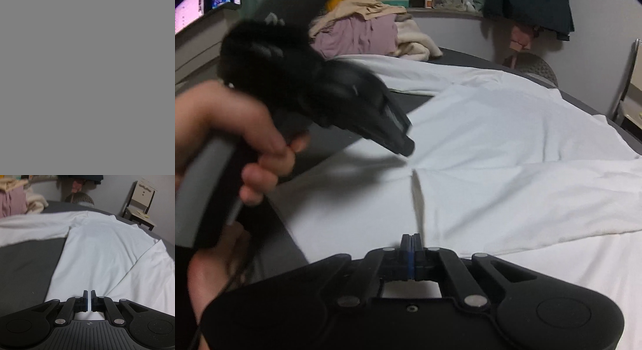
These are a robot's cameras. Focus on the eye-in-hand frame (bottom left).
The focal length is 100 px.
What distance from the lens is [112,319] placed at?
0.059 meters

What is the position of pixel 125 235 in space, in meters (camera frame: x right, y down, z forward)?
(0.136, -0.100, 0.342)

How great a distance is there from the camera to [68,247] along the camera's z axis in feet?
0.732

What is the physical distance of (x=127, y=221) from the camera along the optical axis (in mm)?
492

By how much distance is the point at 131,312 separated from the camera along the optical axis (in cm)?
6.4

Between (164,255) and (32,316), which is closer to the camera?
(32,316)

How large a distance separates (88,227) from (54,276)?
0.644 feet

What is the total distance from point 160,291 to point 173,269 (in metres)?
0.180

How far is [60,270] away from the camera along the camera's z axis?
7.11 inches

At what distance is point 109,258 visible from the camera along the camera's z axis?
23.3 centimetres

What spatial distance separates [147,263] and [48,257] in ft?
0.871

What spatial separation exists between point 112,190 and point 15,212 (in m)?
1.556

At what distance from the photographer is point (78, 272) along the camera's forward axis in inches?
7.32

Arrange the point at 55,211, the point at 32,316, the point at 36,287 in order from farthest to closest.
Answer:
the point at 55,211
the point at 36,287
the point at 32,316

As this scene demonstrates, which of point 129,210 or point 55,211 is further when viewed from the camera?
point 129,210

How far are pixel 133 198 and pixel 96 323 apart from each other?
170.2 cm

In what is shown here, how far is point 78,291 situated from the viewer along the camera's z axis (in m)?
0.160

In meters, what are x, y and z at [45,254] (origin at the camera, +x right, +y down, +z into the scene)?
(-0.091, -0.018, 0.204)

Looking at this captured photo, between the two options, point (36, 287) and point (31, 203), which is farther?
point (31, 203)

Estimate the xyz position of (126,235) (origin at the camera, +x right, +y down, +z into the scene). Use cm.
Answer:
(14.0, -10.1, 34.4)

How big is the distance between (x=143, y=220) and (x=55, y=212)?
1159mm

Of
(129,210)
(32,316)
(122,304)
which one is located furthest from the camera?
(129,210)

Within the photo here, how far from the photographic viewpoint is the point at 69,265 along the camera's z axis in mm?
192
